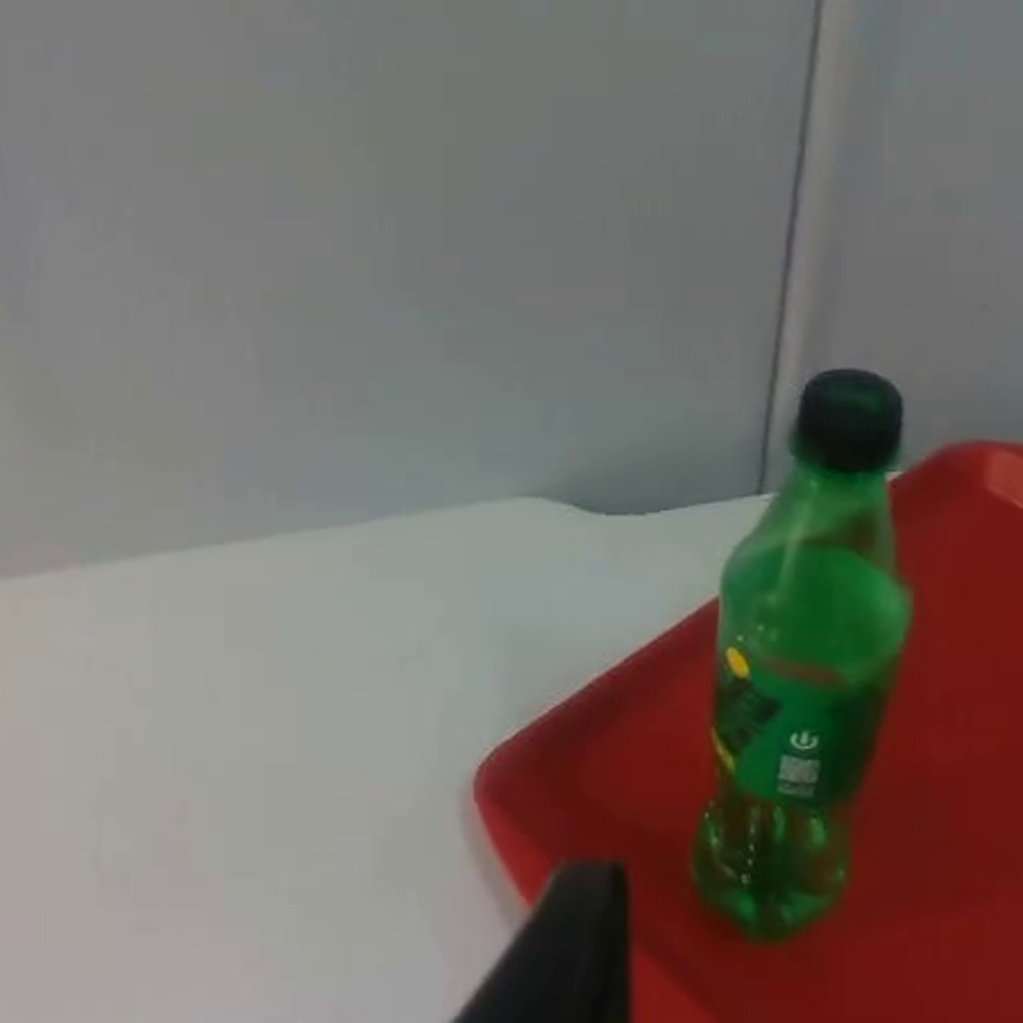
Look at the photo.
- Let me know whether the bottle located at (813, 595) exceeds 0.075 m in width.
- no
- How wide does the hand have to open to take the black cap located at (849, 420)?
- 0.028 m
